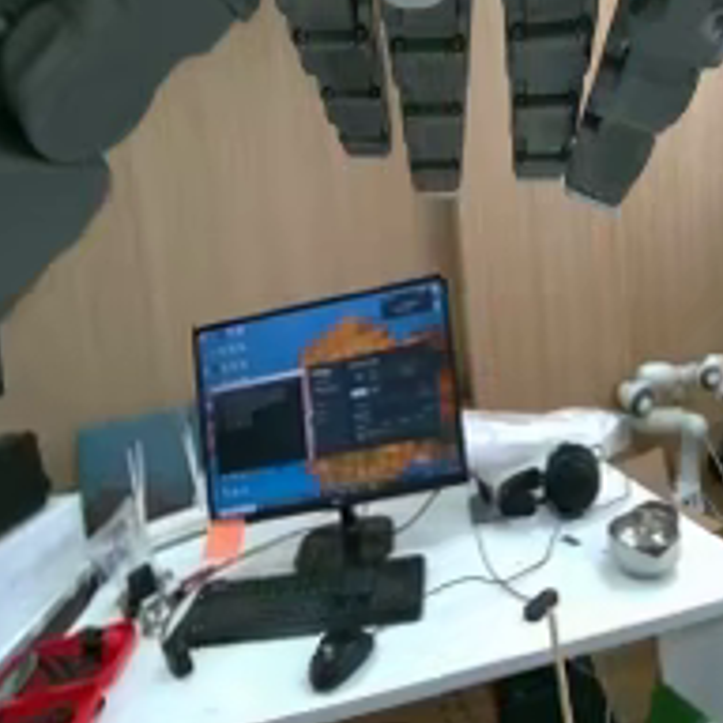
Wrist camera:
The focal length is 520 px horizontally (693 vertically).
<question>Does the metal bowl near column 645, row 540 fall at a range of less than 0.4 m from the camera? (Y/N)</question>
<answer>N</answer>
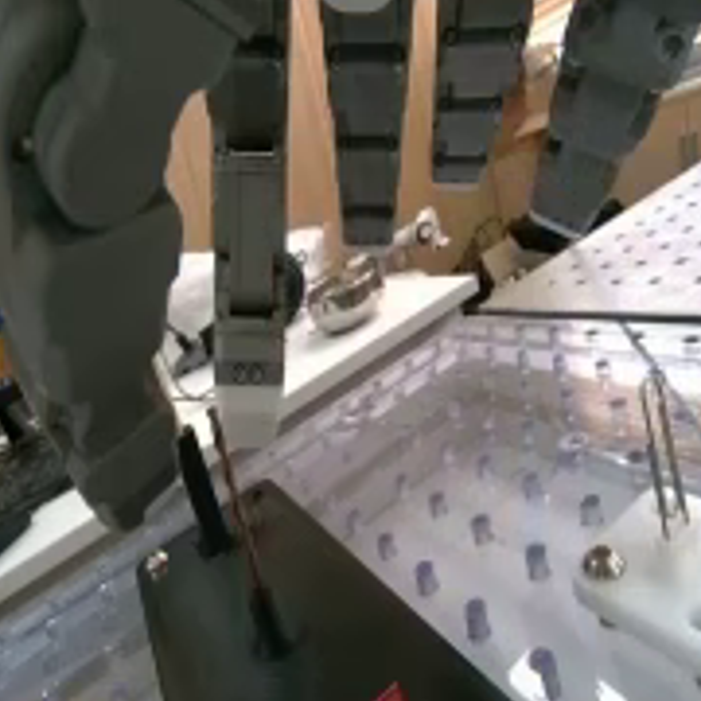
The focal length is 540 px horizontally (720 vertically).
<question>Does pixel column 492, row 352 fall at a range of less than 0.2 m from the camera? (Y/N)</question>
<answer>N</answer>
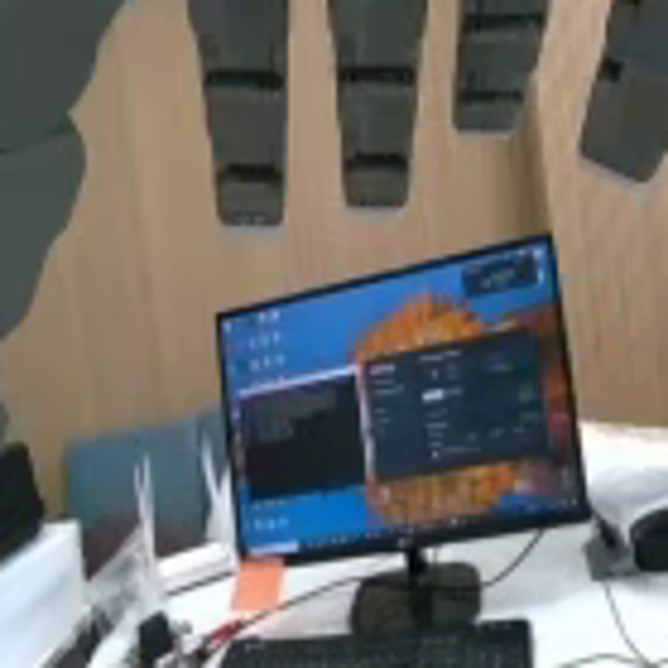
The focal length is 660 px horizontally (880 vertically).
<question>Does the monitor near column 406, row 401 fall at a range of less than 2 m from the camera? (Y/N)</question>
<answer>Y</answer>
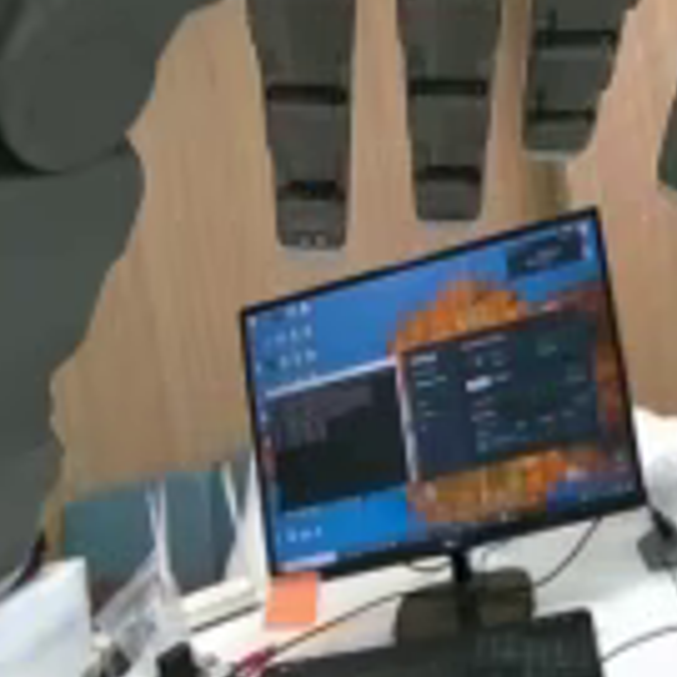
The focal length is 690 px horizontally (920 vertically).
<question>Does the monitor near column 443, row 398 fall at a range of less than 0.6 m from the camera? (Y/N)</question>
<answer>N</answer>
